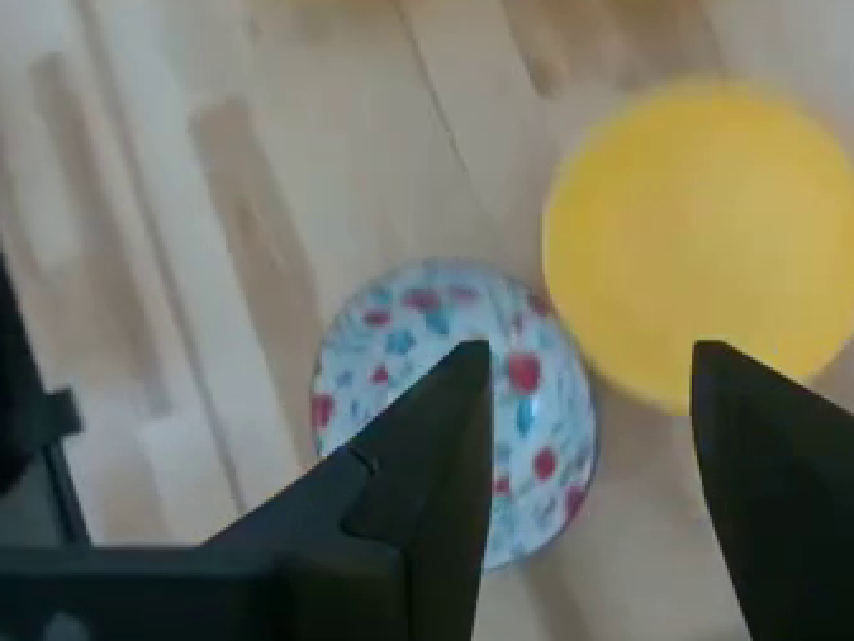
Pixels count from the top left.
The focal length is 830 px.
**Which way should I jog the tool to line it up with the speckled bowl @ <419, 340>, left or right?**
left

**What forward advance puts the fingertips level with the speckled bowl @ <419, 340> (cm)? No need to be exact.**
20 cm

